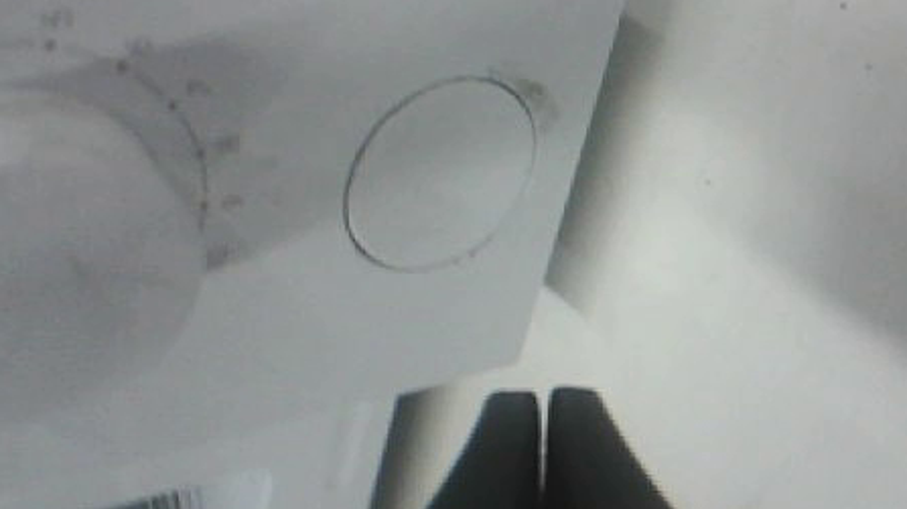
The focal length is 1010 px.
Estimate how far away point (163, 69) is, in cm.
12.4
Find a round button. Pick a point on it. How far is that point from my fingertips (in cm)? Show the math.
Where the fingertips would meet: at (534, 465), depth ≈ 12.0 cm
Round button: at (41, 252), depth ≈ 10.9 cm
Ahead = object depth - fingertip depth = 10.9 - 12.0 = -1.1 cm
Right of the fingertips ≈ -5.3 cm
Down from the fingertips ≈ -2.6 cm
Straight-line distance = √(ahead² + right² + down²) = √((-1.1)² + (-5.3)² + (-2.6)²) = 6.0 cm
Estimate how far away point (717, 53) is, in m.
0.175
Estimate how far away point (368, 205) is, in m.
0.154
